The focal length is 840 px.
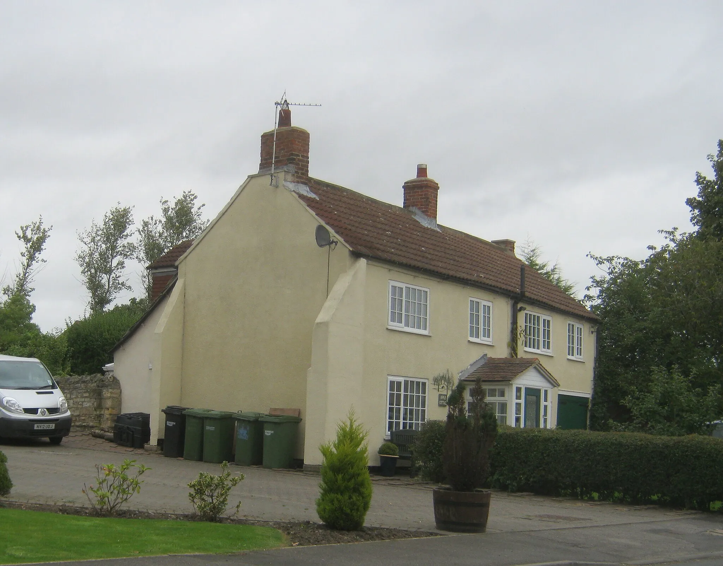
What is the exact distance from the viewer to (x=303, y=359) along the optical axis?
20.7m

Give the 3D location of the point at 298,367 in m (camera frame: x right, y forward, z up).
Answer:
(-1.56, 20.78, -2.07)

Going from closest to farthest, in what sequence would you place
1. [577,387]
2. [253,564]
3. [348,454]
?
1. [253,564]
2. [348,454]
3. [577,387]

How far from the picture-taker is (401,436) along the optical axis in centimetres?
2091

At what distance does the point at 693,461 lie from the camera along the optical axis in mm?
15680

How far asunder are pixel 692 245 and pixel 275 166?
44.0 feet

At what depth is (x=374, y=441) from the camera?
20.7 m

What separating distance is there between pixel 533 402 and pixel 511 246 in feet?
33.5

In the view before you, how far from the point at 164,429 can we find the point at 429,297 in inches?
306

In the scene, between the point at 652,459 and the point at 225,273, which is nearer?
the point at 652,459

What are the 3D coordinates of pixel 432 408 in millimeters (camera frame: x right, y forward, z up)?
(1904, 22484, -3332)

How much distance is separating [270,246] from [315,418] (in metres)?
5.07

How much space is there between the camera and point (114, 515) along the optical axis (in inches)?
412

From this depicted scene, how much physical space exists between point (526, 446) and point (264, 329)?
7490mm

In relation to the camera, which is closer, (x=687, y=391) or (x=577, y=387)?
(x=687, y=391)

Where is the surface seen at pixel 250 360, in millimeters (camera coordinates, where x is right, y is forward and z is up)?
(-2878, 21891, -2018)

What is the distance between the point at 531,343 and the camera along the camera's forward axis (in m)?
26.8

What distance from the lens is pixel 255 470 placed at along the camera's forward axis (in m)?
19.0

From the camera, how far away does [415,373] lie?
71.9ft

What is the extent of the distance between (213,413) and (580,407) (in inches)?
568

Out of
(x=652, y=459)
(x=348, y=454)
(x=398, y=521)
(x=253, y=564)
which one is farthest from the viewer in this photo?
(x=652, y=459)

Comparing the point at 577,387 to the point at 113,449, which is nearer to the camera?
the point at 113,449

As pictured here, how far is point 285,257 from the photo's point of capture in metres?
21.5
